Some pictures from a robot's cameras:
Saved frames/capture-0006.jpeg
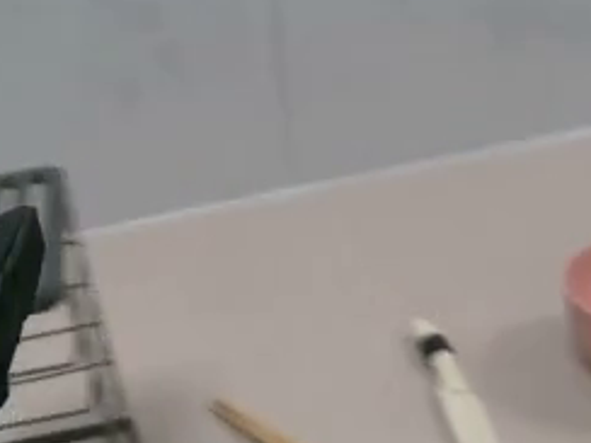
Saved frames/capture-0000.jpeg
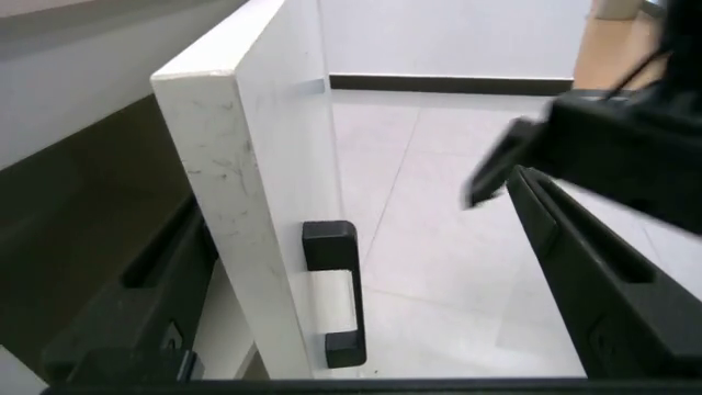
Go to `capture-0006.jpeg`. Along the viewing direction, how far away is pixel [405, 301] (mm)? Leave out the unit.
705
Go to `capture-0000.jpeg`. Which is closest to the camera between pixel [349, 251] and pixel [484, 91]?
pixel [349, 251]
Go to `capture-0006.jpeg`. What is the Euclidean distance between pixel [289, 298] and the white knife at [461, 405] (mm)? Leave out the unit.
231
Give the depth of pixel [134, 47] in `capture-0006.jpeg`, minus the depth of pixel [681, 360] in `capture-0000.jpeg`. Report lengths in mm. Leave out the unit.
804
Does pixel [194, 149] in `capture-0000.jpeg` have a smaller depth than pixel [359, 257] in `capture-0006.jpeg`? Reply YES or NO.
YES
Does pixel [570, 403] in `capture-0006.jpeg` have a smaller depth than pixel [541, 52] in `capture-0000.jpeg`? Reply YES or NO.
YES
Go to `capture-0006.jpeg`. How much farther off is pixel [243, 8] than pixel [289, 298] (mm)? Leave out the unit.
146
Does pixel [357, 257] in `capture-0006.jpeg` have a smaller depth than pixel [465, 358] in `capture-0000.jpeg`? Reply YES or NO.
NO
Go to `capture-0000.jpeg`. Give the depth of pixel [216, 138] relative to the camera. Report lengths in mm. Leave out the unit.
84
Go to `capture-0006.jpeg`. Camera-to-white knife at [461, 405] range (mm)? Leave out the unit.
546
